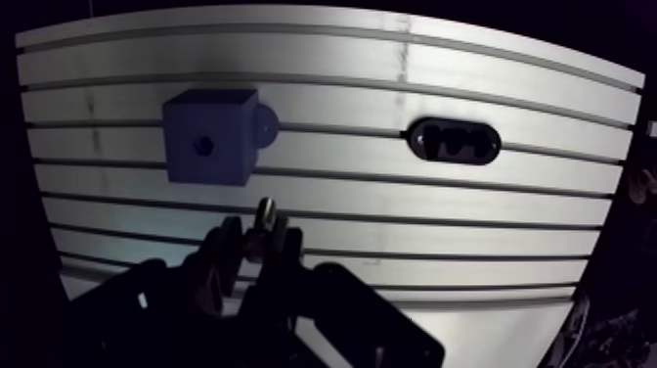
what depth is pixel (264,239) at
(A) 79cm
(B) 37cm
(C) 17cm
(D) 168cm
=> C
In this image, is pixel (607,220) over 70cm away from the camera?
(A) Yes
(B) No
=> A
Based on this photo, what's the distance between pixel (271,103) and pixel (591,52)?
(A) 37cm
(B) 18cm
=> A
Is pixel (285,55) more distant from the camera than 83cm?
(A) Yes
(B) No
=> B
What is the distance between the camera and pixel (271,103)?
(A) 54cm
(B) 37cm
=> B
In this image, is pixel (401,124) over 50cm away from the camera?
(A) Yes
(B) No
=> B
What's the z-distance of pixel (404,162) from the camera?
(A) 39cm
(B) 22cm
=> A
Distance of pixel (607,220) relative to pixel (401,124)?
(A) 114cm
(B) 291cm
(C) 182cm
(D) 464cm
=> C
